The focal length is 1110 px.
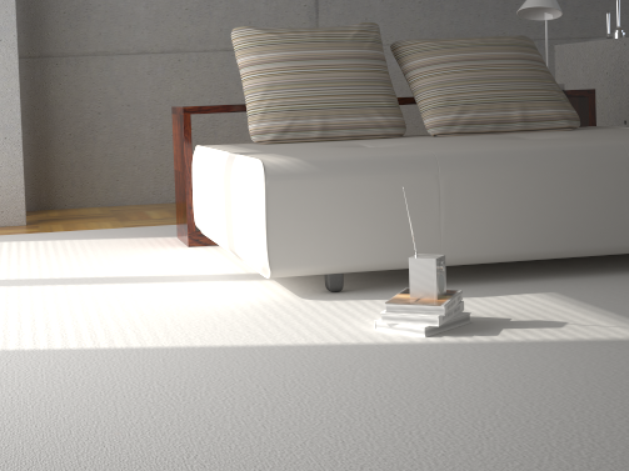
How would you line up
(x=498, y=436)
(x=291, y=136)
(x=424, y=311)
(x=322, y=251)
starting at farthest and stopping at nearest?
(x=291, y=136) → (x=322, y=251) → (x=424, y=311) → (x=498, y=436)

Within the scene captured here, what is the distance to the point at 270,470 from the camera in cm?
230

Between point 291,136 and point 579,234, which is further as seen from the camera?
point 291,136

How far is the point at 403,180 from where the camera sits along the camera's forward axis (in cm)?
418

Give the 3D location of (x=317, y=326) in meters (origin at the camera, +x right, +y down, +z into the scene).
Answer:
(0.01, 0.29, 3.66)

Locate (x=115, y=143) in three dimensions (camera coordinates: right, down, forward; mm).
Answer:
(-1422, -660, 7813)

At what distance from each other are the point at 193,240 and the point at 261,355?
2.40 metres

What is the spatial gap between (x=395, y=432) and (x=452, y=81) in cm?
330

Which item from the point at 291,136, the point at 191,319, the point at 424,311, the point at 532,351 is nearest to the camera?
the point at 532,351

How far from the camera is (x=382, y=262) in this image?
4.20m

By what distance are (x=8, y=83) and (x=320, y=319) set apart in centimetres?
367

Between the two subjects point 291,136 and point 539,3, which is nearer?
point 291,136

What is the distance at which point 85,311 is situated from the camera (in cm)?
399

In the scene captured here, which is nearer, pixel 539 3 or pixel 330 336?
pixel 330 336

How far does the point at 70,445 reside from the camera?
247 centimetres

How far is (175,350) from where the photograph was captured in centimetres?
336

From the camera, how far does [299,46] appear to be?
18.1ft

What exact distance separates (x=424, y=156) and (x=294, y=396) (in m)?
1.63

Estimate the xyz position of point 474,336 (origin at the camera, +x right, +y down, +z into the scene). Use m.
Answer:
(0.48, 0.30, 3.47)

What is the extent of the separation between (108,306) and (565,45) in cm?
446

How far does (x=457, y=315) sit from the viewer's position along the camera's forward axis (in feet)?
11.9

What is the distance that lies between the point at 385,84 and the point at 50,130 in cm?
307

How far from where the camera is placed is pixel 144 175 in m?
7.89
